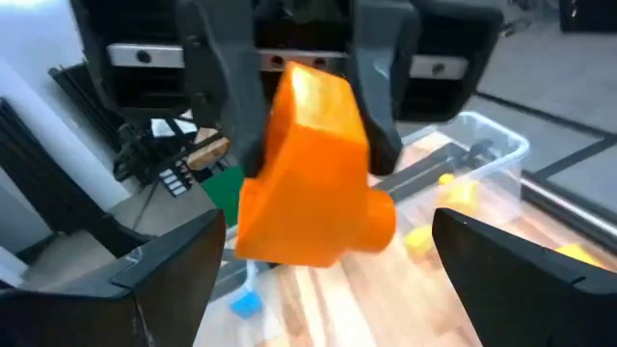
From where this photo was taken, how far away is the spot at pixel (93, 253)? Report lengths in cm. Roughly 335.1 cm from the viewpoint.
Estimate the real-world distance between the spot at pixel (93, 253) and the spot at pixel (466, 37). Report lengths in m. Somewhere around 4.104 m.
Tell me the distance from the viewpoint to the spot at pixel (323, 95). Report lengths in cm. The depth is 8.7 cm.
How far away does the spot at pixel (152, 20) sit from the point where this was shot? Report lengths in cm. It's about 13.7 cm away.
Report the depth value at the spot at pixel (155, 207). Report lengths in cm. Roughly 350.0 cm.
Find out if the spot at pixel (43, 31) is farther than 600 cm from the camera No.
